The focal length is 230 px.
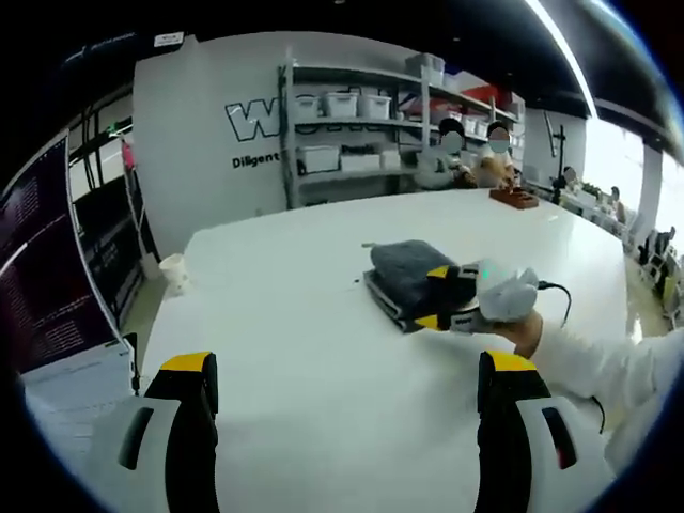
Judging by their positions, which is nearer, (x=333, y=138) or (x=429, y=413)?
(x=429, y=413)

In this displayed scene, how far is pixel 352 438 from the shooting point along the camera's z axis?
0.210 m

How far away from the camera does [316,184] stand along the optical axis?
2571 millimetres

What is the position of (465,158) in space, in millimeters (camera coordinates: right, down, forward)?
(973, -812, 1553)

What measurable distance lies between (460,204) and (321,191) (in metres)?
1.885

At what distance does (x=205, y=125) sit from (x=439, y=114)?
286.8 cm

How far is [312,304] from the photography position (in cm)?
44.4

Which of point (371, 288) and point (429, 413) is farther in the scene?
point (371, 288)

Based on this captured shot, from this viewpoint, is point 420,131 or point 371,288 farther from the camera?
point 420,131

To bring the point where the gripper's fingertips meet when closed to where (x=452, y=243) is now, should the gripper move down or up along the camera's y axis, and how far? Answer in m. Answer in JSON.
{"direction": "up", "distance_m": 0.096}

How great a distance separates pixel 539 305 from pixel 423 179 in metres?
1.511

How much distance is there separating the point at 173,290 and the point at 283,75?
2.529 metres

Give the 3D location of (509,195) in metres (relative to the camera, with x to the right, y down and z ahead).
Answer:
(1.033, -0.398, 1.134)

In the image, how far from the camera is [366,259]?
598 mm

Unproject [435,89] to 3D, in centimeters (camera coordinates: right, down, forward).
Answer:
(110.6, -210.3, 209.6)

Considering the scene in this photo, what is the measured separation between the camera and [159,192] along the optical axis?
1795 millimetres

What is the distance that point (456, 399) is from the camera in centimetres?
24.2

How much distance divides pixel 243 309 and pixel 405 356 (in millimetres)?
328

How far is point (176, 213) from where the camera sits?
6.653 ft

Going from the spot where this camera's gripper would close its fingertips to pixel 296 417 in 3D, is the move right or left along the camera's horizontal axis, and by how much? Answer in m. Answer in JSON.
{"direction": "left", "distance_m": 0.063}

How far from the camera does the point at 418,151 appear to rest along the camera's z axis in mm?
2836

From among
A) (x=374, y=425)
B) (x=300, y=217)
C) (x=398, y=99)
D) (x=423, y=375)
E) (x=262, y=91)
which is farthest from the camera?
(x=398, y=99)

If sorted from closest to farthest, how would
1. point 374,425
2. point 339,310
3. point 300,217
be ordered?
1. point 374,425
2. point 339,310
3. point 300,217

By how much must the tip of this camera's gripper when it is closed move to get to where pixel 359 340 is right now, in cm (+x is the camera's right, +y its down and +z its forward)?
(2.4, 8.7, 23.5)

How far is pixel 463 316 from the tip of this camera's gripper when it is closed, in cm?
20.6

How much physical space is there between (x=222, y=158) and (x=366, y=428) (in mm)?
2639

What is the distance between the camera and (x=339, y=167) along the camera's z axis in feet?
7.534
